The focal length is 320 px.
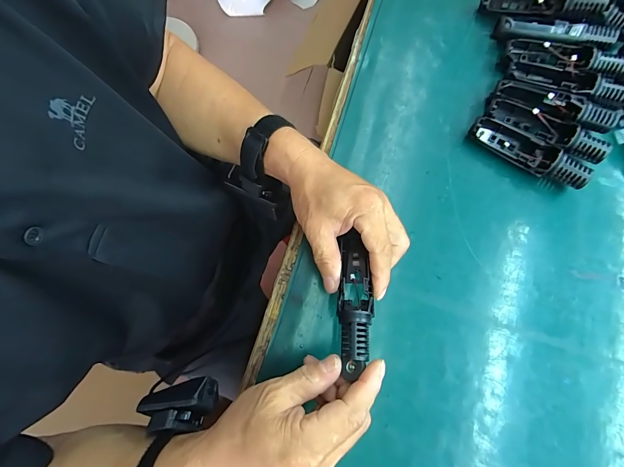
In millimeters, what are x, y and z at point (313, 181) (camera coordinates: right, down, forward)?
(1, -45, 281)

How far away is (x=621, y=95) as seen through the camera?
0.340 m

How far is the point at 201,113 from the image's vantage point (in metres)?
0.324

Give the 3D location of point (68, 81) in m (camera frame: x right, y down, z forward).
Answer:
(-0.150, -0.093, 0.198)

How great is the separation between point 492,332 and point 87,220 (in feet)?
1.174

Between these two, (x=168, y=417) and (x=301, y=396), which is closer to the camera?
(x=301, y=396)

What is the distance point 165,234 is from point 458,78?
1.207ft

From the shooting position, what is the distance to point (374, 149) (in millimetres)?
362

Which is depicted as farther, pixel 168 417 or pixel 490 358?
pixel 490 358

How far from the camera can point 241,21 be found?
133.3 centimetres

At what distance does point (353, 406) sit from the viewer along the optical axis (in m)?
0.225

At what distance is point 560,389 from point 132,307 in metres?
0.407

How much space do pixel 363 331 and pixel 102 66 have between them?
278 mm

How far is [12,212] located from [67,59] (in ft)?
0.319

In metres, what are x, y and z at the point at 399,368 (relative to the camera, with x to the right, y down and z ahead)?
(0.085, 0.131, 0.312)

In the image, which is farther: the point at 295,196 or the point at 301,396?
the point at 295,196

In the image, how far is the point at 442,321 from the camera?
0.320 m

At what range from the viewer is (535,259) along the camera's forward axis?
0.330m

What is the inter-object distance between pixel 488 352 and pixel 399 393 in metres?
0.096

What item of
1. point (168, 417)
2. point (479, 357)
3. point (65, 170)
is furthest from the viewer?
point (479, 357)

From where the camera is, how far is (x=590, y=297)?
0.320 meters

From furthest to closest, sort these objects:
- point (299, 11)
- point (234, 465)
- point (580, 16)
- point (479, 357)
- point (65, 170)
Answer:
point (299, 11) > point (580, 16) > point (479, 357) > point (234, 465) > point (65, 170)

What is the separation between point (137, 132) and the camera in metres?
0.249
